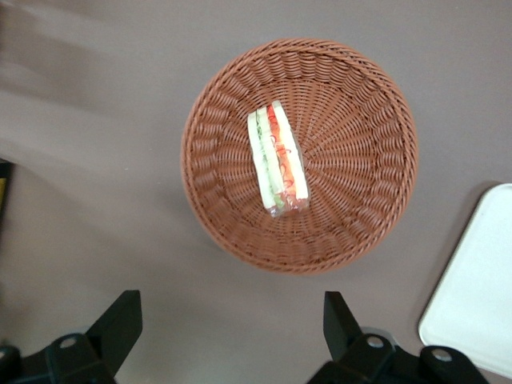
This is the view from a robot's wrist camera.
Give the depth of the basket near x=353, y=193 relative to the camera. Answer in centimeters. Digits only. 42.5
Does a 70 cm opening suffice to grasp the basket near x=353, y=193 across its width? Yes.
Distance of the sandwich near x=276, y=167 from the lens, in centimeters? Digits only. 33.2
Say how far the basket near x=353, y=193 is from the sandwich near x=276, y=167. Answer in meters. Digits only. 0.147
